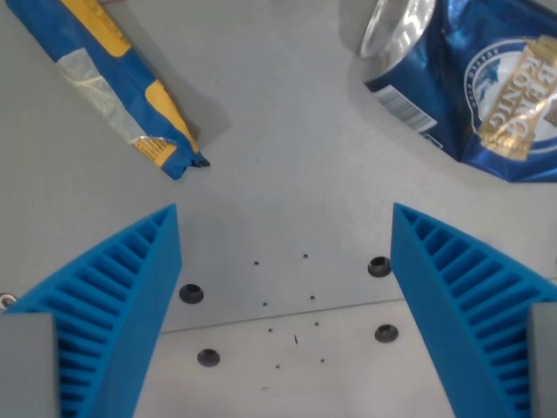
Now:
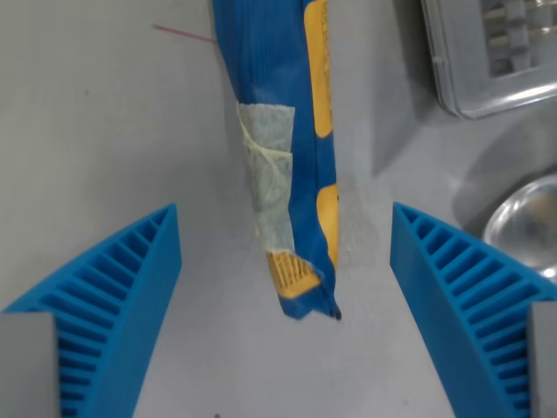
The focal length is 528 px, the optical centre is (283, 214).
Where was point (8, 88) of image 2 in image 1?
[25, 85]
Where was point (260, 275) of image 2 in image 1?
[236, 148]
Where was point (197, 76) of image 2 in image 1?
[131, 25]
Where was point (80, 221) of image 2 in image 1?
[105, 157]
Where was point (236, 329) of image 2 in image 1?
[239, 194]
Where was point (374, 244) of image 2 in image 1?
[301, 93]
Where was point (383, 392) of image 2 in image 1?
[362, 202]
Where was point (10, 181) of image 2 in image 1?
[53, 147]
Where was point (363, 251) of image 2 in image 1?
[296, 102]
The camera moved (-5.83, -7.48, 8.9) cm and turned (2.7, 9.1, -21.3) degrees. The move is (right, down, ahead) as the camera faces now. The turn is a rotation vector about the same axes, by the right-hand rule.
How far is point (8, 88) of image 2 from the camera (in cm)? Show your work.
In image 1: (25, 85)
Lens distortion: small
Without the rotation = (25, 85) rotated by (-2.7, -9.1, 21.3) degrees = (-14, -6)
Parallax in y = -6 - 88 = -94 px
Pixels from centre = -6 - 214 = -220 px
Depth = (focal length * move down - pixels from centre * move ahead) / parallax = (528 * (-7.48) - (-220) * 8.9) / (-94) = (-3949.44 - (-1958)) / (-94) = -1991.44 / (-94) = 21.2 cm
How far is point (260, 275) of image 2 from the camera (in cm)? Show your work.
In image 1: (236, 148)
Lens distortion: small
Without the rotation = (236, 148) rotated by (-2.7, -9.1, 21.3) degrees = (175, 143)
Parallax in y = 143 - 275 = -132 px
Pixels from centre = 143 - 214 = -71 px
Depth = (focal length * move down - pixels from centre * move ahead) / parallax = (528 * (-7.48) - (-71) * 8.9) / (-132) = (-3949.44 - (-631.9)) / (-132) = -3317.54 / (-132) = 25.1 cm
